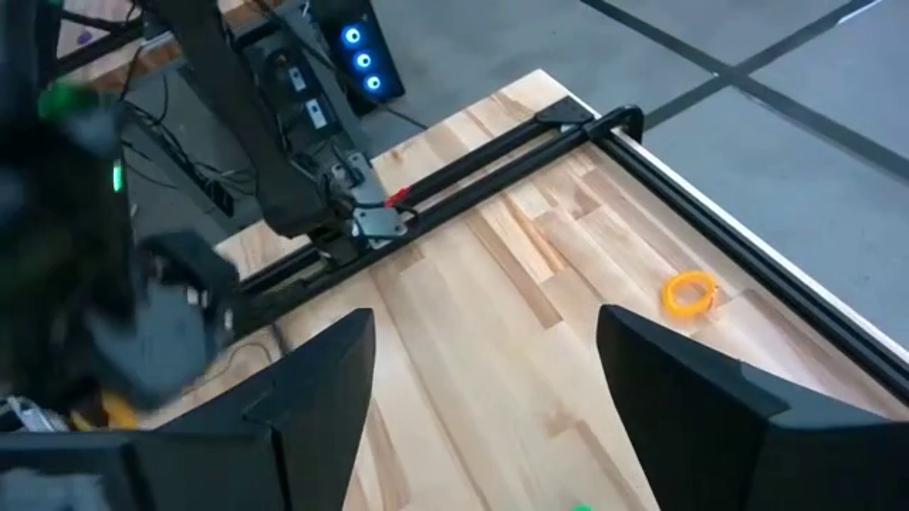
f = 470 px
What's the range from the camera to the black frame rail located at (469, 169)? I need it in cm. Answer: Close to 63.3 centimetres.
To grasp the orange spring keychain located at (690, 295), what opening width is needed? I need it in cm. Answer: Close to 5.2 centimetres.
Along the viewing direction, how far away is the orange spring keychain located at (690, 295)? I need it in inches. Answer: That's 18.5 inches.
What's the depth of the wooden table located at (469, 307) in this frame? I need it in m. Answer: I'd say 0.530 metres.
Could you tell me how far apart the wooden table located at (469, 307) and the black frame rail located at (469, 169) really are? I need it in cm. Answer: Close to 20.4 centimetres.
